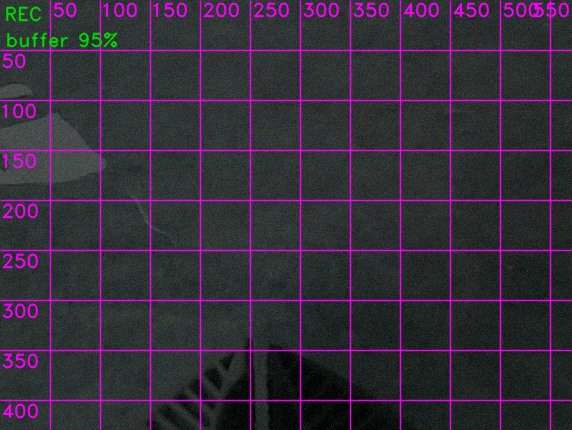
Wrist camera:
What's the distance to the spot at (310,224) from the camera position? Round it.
Looks like 16 centimeters.
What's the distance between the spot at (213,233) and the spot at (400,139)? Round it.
Best guess: 5 centimeters.
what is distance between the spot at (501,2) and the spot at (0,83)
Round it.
Around 13 centimeters.
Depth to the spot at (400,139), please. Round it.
The spot at (400,139) sits about 16 centimeters away.
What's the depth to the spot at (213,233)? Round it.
About 16 centimeters from the camera.
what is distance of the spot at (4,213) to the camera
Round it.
Roughly 17 centimeters.
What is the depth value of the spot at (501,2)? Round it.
The depth is 16 centimeters.
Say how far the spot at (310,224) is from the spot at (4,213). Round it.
Just about 8 centimeters.
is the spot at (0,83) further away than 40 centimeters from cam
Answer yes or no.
No
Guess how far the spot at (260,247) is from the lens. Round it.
It's roughly 16 centimeters from the lens.
